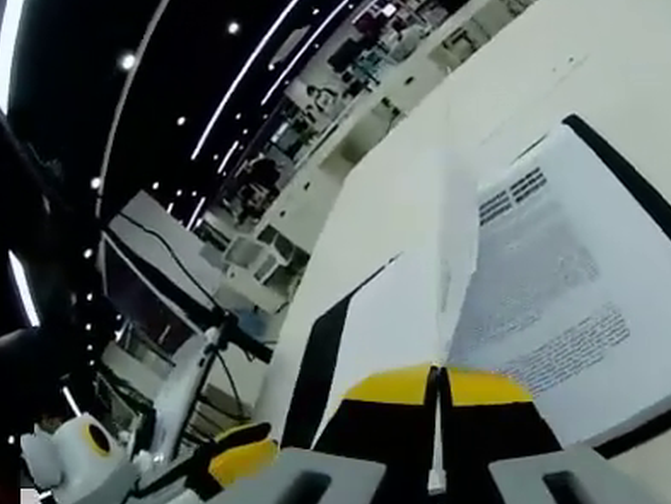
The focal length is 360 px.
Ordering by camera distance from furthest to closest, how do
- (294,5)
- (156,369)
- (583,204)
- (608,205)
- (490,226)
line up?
(156,369) → (294,5) → (490,226) → (583,204) → (608,205)

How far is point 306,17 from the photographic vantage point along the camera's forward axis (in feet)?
18.27

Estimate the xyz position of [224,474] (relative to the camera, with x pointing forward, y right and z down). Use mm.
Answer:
(185, -77, 134)

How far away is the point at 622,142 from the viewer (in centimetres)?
21.5

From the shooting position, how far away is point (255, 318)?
414.7 cm

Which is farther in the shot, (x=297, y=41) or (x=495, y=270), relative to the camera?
(x=297, y=41)

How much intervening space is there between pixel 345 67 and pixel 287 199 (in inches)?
139.90

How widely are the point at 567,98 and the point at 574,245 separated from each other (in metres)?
0.24

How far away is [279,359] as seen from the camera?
0.65 meters

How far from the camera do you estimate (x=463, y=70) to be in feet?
2.73

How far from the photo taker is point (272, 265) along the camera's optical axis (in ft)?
11.22

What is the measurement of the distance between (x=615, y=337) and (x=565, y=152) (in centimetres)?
19.9

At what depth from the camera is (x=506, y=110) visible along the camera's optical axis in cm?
45.3

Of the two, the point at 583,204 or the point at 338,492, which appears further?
the point at 583,204

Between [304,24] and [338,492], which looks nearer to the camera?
[338,492]

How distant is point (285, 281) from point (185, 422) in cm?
315.6

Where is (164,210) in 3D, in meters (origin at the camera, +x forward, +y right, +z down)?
(4.918, -2.572, -0.518)

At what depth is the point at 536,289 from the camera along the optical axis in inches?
8.49

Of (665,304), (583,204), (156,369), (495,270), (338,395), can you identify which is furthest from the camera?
(156,369)

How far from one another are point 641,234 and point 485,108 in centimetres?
44.2

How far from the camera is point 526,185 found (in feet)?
0.96

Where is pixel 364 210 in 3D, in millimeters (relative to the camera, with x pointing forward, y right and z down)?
(757, 61, -86)

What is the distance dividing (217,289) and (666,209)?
456.2 cm
